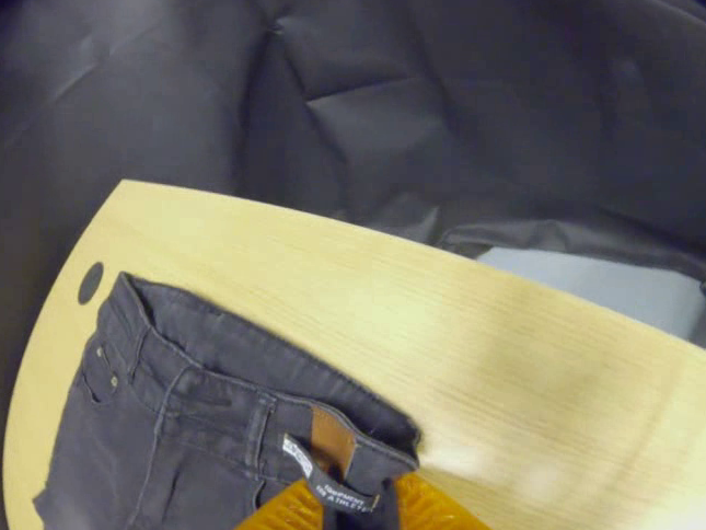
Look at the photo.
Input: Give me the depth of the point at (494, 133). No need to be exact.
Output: about 65 cm
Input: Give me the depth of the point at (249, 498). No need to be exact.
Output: about 13 cm
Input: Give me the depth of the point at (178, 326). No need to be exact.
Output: about 20 cm
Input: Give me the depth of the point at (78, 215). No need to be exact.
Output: about 42 cm
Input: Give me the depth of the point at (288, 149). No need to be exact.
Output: about 69 cm
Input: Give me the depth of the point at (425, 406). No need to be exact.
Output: about 14 cm
